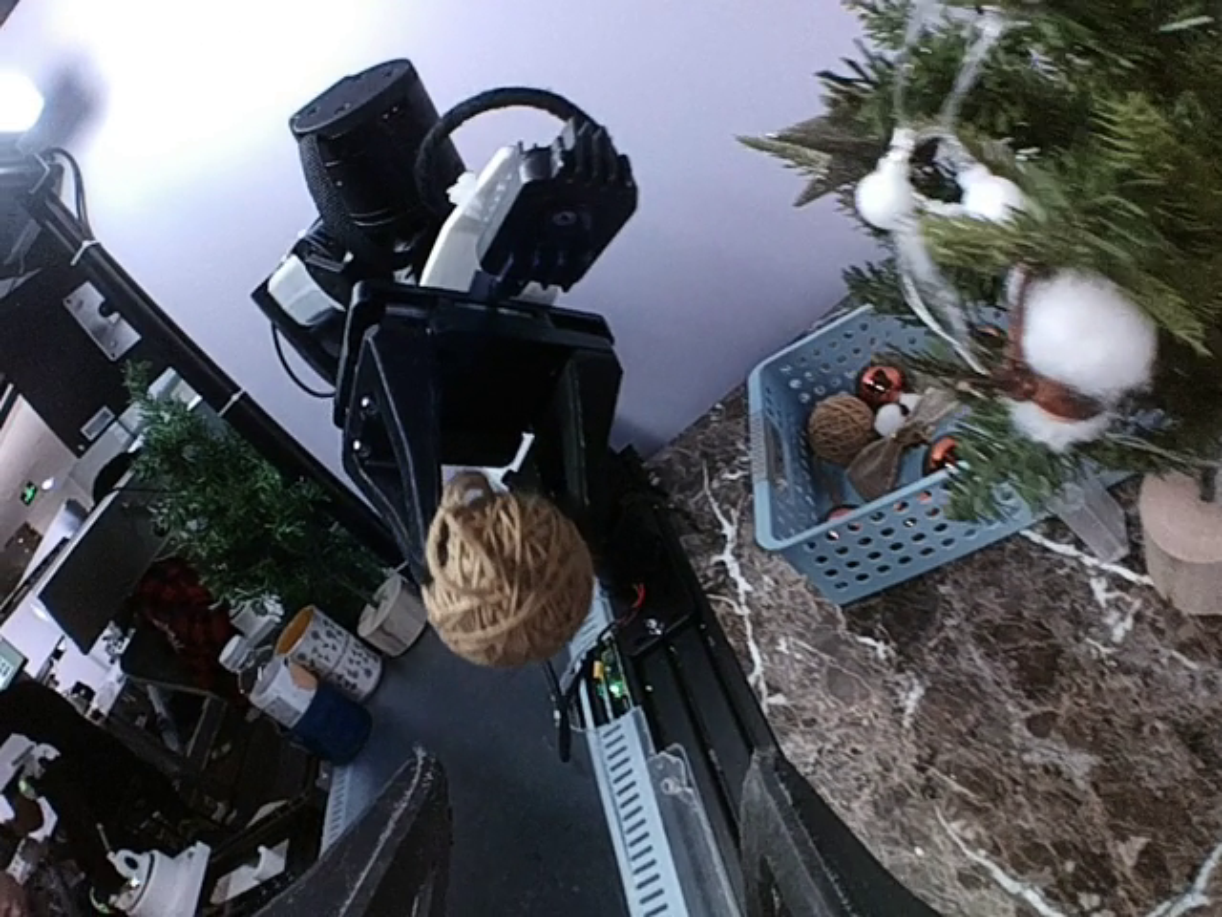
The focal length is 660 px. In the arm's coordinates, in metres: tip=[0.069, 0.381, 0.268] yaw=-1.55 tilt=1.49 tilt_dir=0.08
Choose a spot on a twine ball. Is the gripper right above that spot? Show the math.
Twine ball: pixel (510, 564)
Going straight down, the gripper lands: below the picture
Error right in the picture ≈ -0.030 m
Error up in the picture ≈ 0.080 m
Picture right, in the arm's axes = (cos(yaw), sin(yaw)) = (cos(-1.55), sin(-1.55)) = (0.021, -1.000)
Picture up, in the arm's axes = (-sin(yaw), cos(yaw)) = (1.000, 0.021)
Move = error right * picture right + error up * picture up = -0.030 * (0.021, -1.000) + 0.080 * (1.000, 0.021) = (0.079, 0.032) m
Target = tip + move = (0.069, 0.381) + (0.079, 0.032) = (0.148, 0.413) m
Length of the move = sqrt(0.079^2 + 0.032^2) = 0.085 m
Lined up (within 0.02 m)? 0.085 >= 0.02, so no
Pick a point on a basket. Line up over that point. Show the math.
Basket: pixel (892, 539)
Going straight down, the gripper lands: below the picture
Error right in the picture ≈ 0.058 m
Error up in the picture ≈ 0.227 m
Picture right, in the arm's axes = (cos(yaw), sin(yaw)) = (cos(-1.55), sin(-1.55)) = (0.021, -1.000)
Picture up, in the arm's axes = (-sin(yaw), cos(yaw)) = (1.000, 0.021)
Move = error right * picture right + error up * picture up = 0.058 * (0.021, -1.000) + 0.227 * (1.000, 0.021) = (0.228, -0.053) m
Target = tip + move = (0.069, 0.381) + (0.228, -0.053) = (0.297, 0.328) m
Length of the move = sqrt(0.228^2 + (-0.053)^2) = 0.234 m
Lined up before moving (within 0.02 m)? 0.234 >= 0.02, so no
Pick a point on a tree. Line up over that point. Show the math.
Tree: pixel (1131, 176)
Going straight down, the gripper lands: below the picture
Error right in the picture ≈ 0.143 m
Error up in the picture ≈ 0.057 m
Picture right, in the arm's axes = (cos(yaw), sin(yaw)) = (cos(-1.55), sin(-1.55)) = (0.021, -1.000)
Picture up, in the arm's axes = (-sin(yaw), cos(yaw)) = (1.000, 0.021)
Move = error right * picture right + error up * picture up = 0.143 * (0.021, -1.000) + 0.057 * (1.000, 0.021) = (0.060, -0.142) m
Target = tip + move = (0.069, 0.381) + (0.060, -0.142) = (0.129, 0.239) m
Length of the move = sqrt(0.060^2 + (-0.142)^2) = 0.154 m
Lined up before moving (within 0.02 m)? 0.154 >= 0.02, so no
